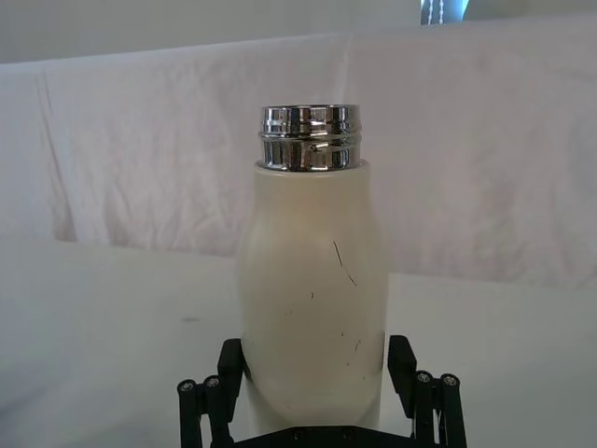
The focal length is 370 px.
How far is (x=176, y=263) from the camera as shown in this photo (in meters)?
0.55

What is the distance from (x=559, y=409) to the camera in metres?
0.28

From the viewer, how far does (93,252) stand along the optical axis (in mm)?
599

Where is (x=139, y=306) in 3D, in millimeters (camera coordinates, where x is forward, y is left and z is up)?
(439, 190, -96)

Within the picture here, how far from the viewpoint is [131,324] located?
404 millimetres

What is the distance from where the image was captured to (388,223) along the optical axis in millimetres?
559

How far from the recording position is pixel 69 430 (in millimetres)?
276

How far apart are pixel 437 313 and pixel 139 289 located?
0.37 meters

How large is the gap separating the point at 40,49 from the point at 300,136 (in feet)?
3.40

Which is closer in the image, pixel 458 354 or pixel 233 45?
pixel 458 354

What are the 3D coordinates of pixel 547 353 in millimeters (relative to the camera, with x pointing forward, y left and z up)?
(340, -234, -119)

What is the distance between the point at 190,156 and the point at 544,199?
1.748ft

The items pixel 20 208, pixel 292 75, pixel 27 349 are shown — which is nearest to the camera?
pixel 27 349

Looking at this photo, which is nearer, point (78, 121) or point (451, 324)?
point (451, 324)

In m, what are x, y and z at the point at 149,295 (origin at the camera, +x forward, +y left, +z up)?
(0.462, 0.186, -0.087)

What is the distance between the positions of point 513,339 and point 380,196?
0.26 metres

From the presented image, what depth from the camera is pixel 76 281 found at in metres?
0.51

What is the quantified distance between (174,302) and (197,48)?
1.253 ft

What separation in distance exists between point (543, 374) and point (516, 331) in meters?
0.06

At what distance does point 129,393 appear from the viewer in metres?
0.31

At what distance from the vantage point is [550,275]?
0.52 m

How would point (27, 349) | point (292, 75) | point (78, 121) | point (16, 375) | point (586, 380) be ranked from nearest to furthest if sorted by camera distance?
point (586, 380) < point (16, 375) < point (27, 349) < point (292, 75) < point (78, 121)

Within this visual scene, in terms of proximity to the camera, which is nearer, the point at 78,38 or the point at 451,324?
the point at 451,324
